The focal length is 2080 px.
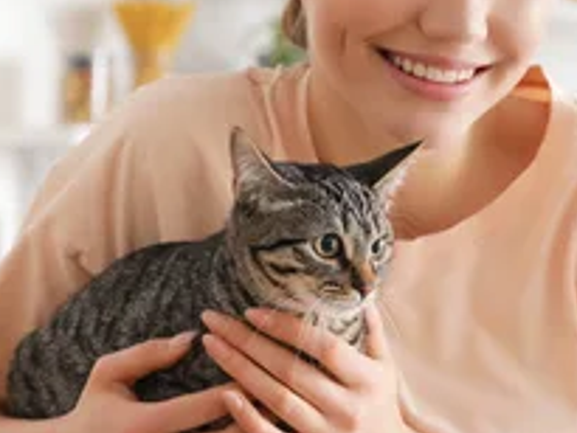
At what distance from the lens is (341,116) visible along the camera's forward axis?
163cm

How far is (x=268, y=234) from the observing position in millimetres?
1354

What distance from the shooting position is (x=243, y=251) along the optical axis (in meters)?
1.38

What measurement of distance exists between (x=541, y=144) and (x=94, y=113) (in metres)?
2.02

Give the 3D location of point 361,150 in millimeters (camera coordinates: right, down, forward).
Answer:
(58, -52, 1639)

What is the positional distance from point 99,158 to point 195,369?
26 cm

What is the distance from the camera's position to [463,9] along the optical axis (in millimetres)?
1473

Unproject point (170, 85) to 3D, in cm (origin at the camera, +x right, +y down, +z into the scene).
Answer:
(-10, -11, 168)

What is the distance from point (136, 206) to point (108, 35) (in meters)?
2.07

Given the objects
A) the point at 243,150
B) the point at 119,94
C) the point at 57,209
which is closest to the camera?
the point at 243,150

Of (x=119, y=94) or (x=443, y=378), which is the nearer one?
(x=443, y=378)

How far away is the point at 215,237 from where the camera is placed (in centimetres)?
149

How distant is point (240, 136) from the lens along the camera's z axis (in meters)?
1.35

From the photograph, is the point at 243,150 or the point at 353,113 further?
the point at 353,113

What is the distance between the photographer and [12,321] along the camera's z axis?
5.25 feet

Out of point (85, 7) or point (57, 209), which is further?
point (85, 7)

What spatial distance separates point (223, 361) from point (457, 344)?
26cm

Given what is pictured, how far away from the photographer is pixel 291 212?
1346 millimetres

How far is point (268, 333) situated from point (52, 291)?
11.6 inches

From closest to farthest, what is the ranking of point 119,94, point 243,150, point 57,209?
point 243,150 → point 57,209 → point 119,94

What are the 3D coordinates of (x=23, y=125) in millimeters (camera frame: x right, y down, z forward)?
(-454, -157, 3564)

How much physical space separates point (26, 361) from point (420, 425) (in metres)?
0.30

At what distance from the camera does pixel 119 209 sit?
161 centimetres
